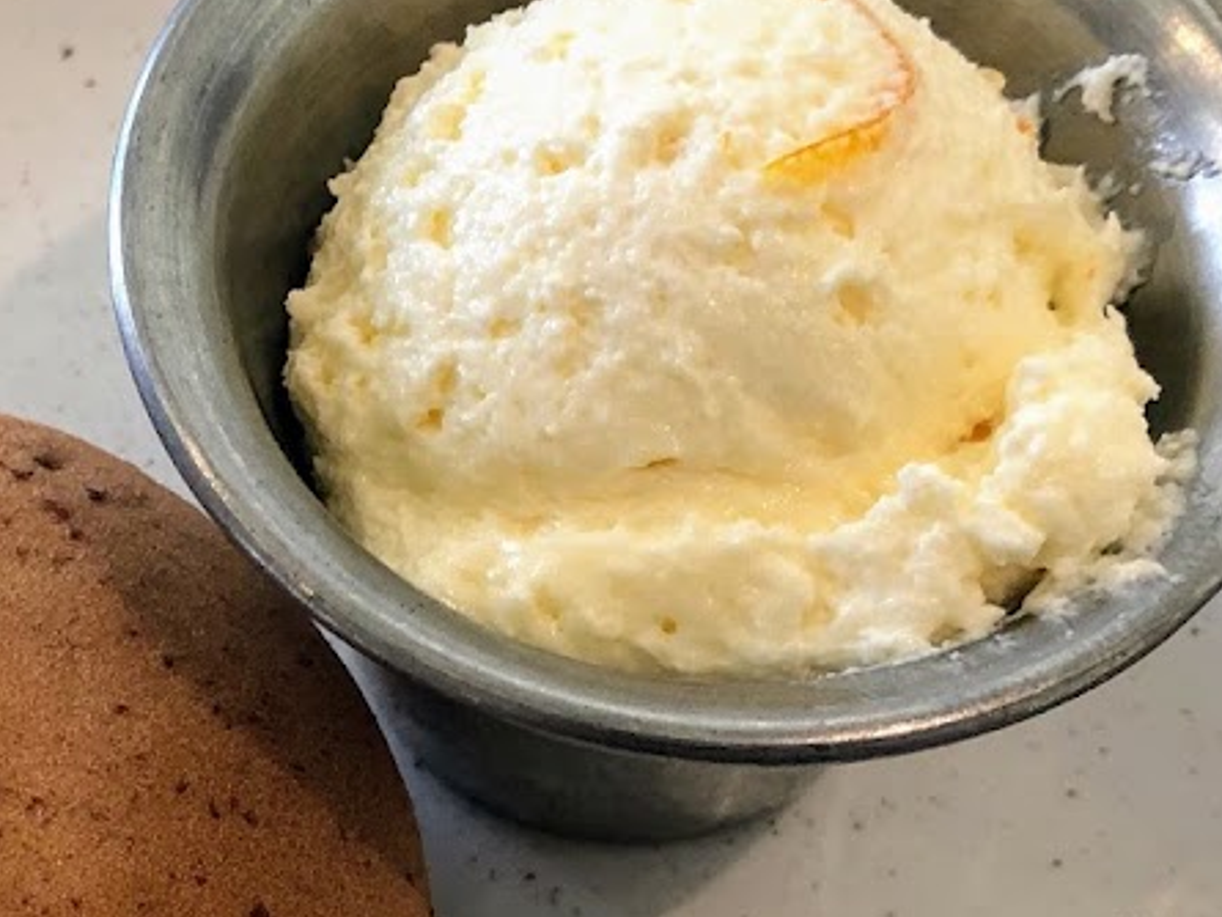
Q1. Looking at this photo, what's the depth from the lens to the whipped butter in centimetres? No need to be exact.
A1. 19 centimeters

